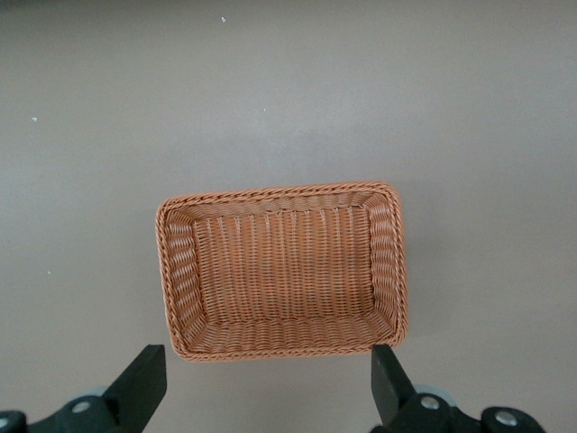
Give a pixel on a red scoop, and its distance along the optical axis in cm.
no red scoop visible
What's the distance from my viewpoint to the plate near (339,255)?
not found
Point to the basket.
(280,342)
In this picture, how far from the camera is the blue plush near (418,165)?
not in frame
